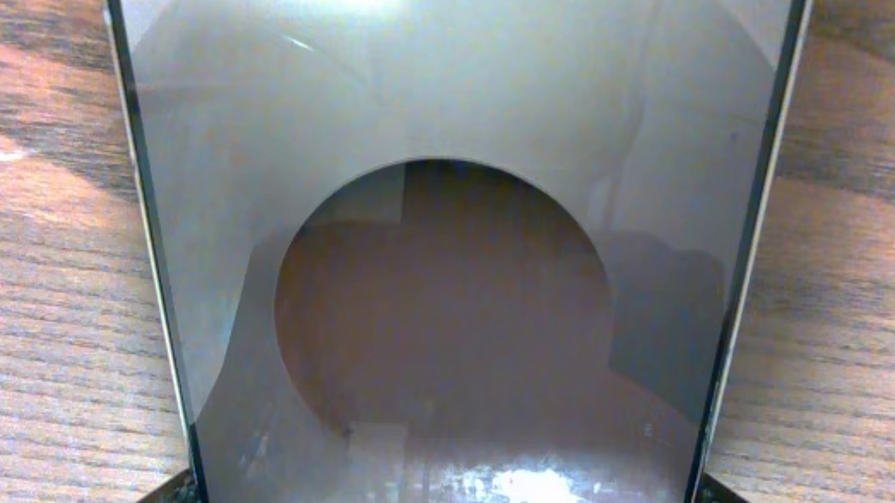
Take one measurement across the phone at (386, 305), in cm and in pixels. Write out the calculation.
Physical span ≈ 7.9 cm
Endpoints: (161, 305), (741, 305)
Apparent span = 741 - 161 = 580 px
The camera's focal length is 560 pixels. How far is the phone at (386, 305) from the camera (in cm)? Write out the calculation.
Distance from the camera = focal length × physical span / apparent span = 560 × 7.9 / 580 = 7.6 cm
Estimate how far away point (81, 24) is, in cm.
7.0
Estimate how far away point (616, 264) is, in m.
0.07
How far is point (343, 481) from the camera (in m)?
0.09
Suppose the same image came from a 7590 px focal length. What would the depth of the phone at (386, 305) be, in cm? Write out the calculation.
Distance from the camera = focal length × physical span / apparent span = 7590 × 7.9 / 580 = 103.4 cm
